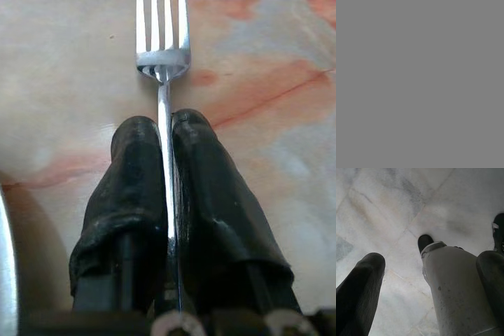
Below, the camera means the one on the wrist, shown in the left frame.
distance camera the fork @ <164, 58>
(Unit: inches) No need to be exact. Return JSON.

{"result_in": 5}

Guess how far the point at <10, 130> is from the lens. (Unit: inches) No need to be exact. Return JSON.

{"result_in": 4}

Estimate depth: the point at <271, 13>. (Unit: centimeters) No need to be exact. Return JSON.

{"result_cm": 15}

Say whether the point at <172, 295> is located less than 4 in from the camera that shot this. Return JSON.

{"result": true}

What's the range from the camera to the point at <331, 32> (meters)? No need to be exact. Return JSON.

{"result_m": 0.15}

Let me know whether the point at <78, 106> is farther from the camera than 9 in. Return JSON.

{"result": false}

